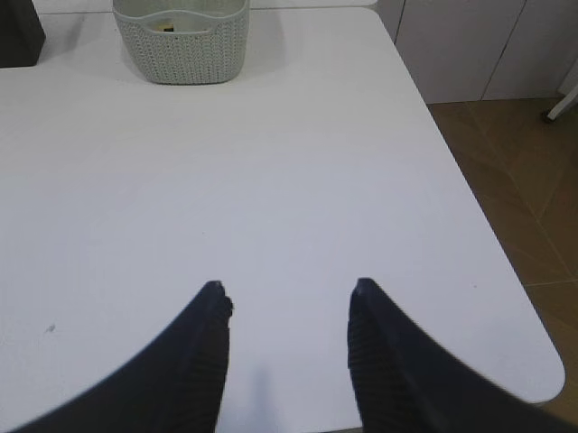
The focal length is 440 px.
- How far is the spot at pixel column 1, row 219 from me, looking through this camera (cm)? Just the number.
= 40.5
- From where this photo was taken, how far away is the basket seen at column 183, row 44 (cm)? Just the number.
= 49.8
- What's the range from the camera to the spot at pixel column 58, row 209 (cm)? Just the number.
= 41.5
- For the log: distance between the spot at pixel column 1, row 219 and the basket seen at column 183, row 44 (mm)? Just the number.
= 256
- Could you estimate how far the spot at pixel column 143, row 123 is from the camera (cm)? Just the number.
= 50.1
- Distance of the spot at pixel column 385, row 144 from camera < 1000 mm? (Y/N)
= Y
